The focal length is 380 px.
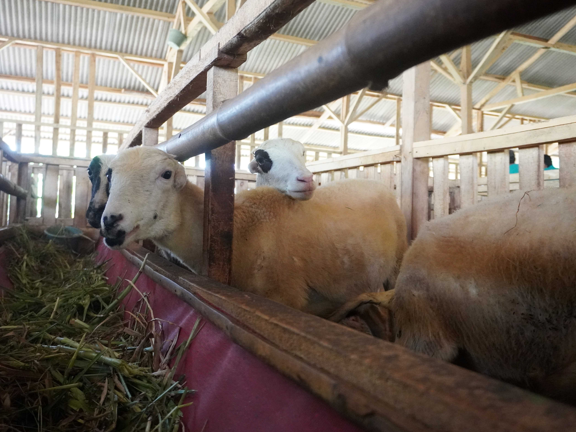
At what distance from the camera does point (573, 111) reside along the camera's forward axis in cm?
2009

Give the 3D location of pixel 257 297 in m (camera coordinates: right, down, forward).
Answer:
(-0.12, 0.32, 1.49)

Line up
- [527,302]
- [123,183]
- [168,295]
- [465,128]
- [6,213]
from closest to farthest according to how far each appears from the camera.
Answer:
1. [527,302]
2. [168,295]
3. [123,183]
4. [6,213]
5. [465,128]

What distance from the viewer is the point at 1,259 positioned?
11.3 ft

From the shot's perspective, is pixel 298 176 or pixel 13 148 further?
pixel 13 148

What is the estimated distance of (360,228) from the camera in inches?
132

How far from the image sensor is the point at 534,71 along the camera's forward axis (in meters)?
15.6

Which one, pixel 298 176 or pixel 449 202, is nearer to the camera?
pixel 298 176

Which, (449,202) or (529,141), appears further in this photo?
(449,202)

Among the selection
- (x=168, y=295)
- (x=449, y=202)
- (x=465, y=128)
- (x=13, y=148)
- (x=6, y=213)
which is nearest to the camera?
(x=168, y=295)

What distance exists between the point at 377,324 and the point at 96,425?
1.64 metres

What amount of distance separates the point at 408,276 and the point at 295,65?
126 centimetres

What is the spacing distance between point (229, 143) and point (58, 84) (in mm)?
12857

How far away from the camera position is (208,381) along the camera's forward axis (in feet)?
3.98

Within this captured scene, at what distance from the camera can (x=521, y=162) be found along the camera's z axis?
113 inches

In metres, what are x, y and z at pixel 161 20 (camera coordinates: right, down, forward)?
(-3.79, -5.85, 11.22)

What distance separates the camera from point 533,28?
12024mm

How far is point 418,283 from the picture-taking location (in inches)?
73.3

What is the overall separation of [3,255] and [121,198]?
1950 mm

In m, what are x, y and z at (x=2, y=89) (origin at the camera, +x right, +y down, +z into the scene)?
(-12.02, -5.31, 15.68)

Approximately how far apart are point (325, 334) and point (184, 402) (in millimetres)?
600

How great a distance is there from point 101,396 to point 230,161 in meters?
1.50

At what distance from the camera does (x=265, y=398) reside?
969 mm
